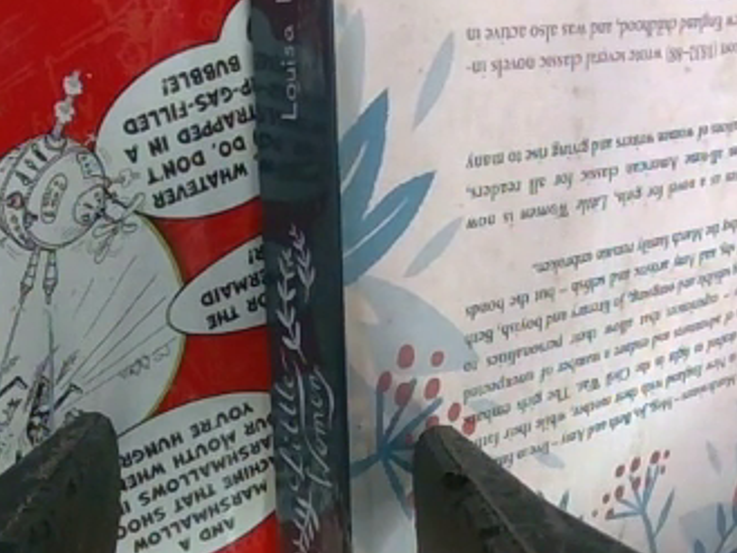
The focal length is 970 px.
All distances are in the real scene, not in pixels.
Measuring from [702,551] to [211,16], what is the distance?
0.15 metres

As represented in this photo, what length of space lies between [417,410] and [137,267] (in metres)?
0.05

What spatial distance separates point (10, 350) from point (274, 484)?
5.1cm

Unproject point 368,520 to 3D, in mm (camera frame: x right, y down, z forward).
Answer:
(0, 38, 148)

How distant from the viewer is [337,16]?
12.9 centimetres

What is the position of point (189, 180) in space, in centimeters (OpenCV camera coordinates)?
(-2.7, -1.4, 14.2)

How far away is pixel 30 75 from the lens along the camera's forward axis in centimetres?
12.8

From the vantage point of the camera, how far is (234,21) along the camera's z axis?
13.9 centimetres

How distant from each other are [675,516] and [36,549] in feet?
0.47

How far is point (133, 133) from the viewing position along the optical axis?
0.14 meters

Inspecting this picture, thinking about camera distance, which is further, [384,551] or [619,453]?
[619,453]

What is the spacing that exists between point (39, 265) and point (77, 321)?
0.01 metres

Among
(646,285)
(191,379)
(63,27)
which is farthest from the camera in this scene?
(646,285)

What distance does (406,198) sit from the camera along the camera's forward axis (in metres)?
0.14

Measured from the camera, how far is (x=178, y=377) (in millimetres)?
150

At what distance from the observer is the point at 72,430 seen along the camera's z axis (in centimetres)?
13.0

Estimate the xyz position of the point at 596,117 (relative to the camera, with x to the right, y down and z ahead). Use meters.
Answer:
(0.036, -0.025, 0.160)

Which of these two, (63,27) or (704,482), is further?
(704,482)

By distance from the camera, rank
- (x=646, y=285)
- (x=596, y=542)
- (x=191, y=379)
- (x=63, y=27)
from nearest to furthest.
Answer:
(x=596, y=542) → (x=63, y=27) → (x=191, y=379) → (x=646, y=285)

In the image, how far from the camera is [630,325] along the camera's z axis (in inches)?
6.92

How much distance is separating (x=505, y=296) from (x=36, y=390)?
0.07 m

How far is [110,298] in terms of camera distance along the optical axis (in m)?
0.14
